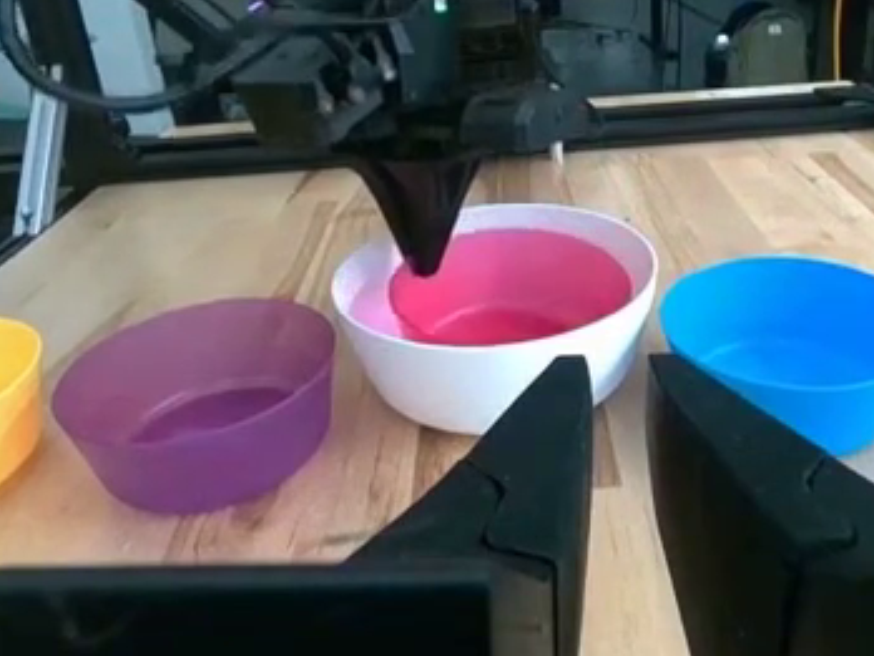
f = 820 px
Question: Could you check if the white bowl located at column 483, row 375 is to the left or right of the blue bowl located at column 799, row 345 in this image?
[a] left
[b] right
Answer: [a] left

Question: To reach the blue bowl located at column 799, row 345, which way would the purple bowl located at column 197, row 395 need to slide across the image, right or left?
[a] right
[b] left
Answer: [a] right

